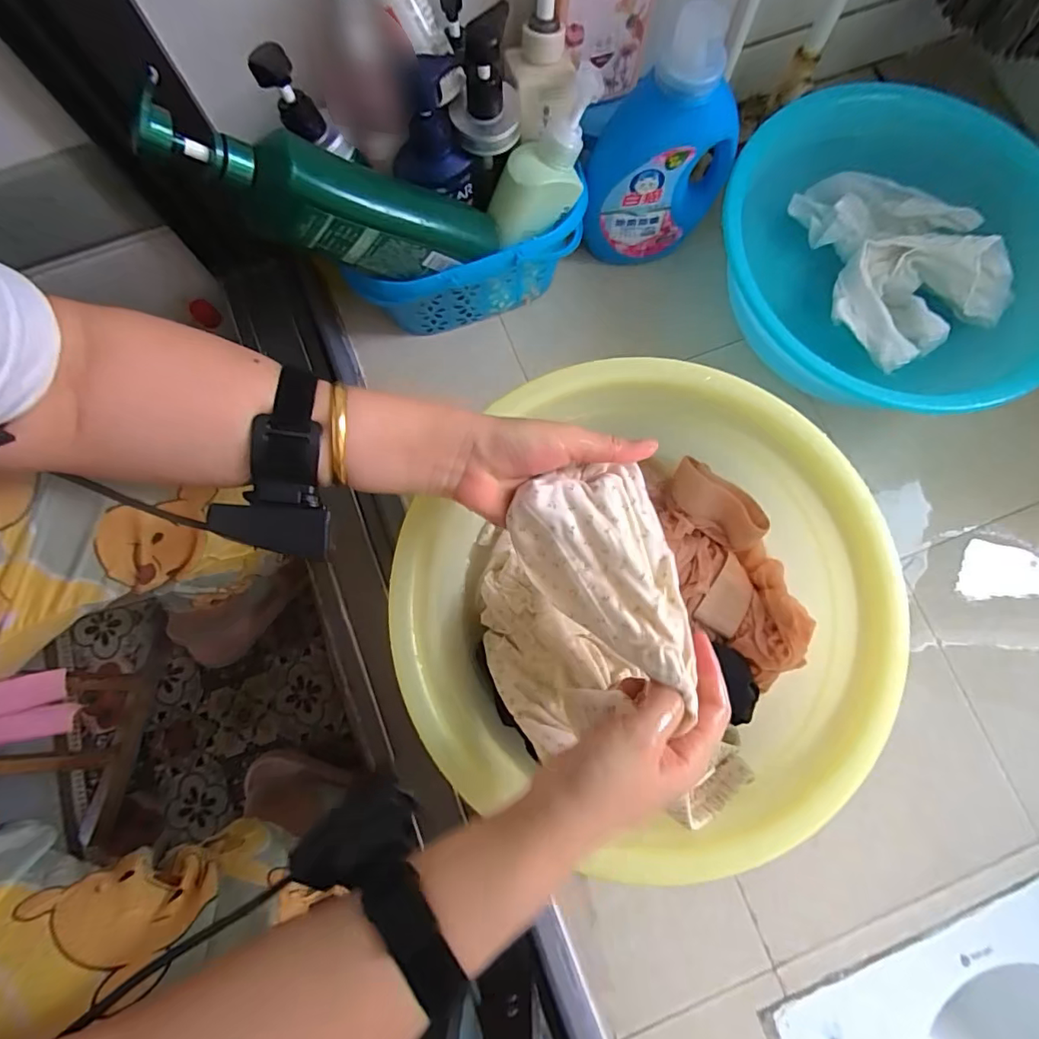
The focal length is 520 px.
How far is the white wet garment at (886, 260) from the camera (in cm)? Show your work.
Edges: (841, 172), (925, 356)
Actual size ≈ 21.9 cm
Size in the image = √((925 − 841)² + (356 − 172)²) = 202 px
Distance from the camera = focal length × actual size / size in the image = 520 × 21.9 / 202 = 56.4 cm
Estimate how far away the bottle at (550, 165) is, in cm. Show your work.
Edges: (602, 84), (494, 222)
Actual size ≈ 15.9 cm
Size in the image = √((602 − 494)² + (222 − 84)²) = 175 px
Distance from the camera = focal length × actual size / size in the image = 520 × 15.9 / 175 = 47.2 cm
